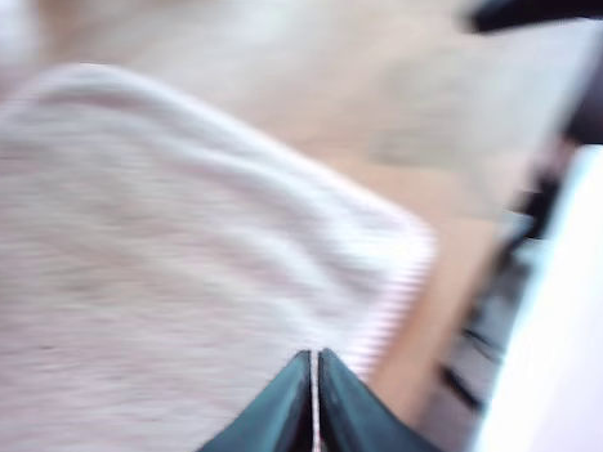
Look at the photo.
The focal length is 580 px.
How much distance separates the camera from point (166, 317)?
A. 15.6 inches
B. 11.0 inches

B. 11.0 inches

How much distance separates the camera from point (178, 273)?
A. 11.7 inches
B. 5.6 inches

A. 11.7 inches

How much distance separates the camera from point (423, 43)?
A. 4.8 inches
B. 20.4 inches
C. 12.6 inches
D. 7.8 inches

B. 20.4 inches

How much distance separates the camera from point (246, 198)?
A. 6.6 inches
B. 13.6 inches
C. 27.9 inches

B. 13.6 inches

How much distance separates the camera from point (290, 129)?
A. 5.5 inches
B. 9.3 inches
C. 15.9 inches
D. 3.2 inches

C. 15.9 inches

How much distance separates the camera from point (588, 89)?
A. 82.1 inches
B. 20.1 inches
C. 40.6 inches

B. 20.1 inches

